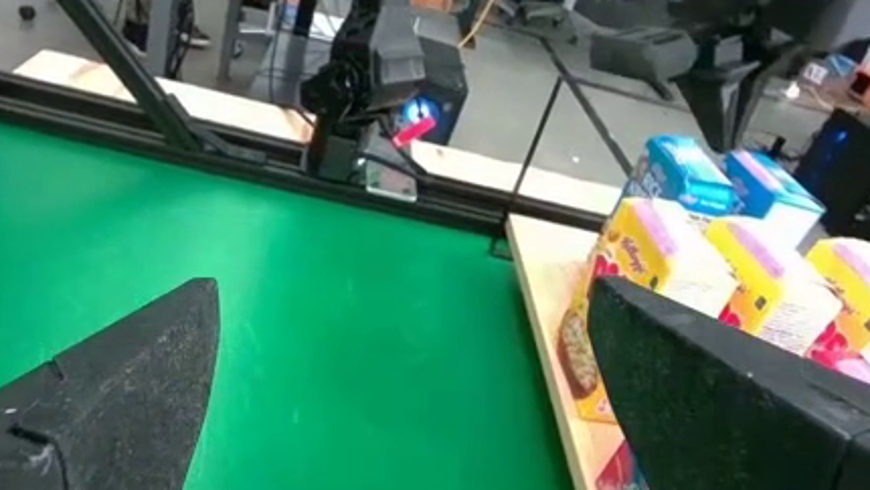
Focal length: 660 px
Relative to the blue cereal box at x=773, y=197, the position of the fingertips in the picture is lower.
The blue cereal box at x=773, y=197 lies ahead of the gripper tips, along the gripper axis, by 33.5 cm.
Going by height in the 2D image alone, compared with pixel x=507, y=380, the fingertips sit higher.
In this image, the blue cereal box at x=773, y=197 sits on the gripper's right.
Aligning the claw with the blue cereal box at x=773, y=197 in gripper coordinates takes 28.1 cm right and 10.5 cm down.
